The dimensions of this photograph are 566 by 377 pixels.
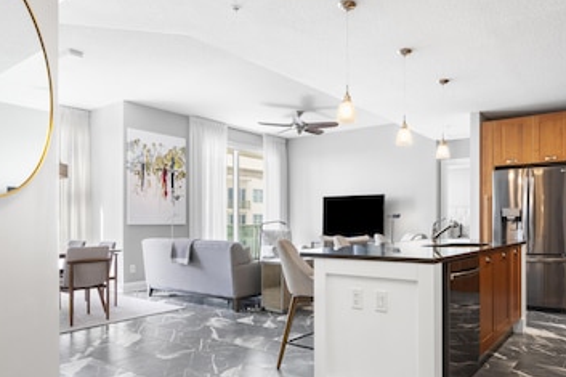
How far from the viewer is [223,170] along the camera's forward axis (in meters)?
8.12

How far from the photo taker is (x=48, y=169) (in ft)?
7.24

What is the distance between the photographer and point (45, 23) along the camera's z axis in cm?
220

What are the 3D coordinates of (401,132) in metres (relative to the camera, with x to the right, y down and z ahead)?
(1.09, -0.50, 3.62)

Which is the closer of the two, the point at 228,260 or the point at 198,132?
the point at 228,260

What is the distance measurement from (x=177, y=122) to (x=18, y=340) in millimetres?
6005

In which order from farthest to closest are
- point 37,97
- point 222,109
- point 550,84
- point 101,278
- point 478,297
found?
point 222,109 → point 101,278 → point 550,84 → point 478,297 → point 37,97

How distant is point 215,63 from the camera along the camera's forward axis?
5.08m

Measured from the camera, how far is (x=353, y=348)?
224cm

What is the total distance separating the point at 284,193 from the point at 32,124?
7.37m

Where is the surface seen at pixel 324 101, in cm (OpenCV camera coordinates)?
(70, -132, 646)

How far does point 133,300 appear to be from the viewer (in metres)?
5.85

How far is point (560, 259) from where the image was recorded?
14.1ft

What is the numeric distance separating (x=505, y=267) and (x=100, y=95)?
5.99 m

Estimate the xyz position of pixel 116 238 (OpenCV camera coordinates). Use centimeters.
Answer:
(-247, 81, 682)

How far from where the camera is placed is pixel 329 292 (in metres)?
2.35

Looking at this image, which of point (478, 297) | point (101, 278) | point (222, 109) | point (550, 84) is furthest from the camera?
point (222, 109)

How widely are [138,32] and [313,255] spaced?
312cm

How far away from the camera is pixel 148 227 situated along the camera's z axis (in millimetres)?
7094

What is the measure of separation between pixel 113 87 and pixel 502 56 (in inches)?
198

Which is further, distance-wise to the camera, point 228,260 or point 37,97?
point 228,260

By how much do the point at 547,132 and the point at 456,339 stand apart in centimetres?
365

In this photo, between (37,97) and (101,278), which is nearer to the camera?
(37,97)
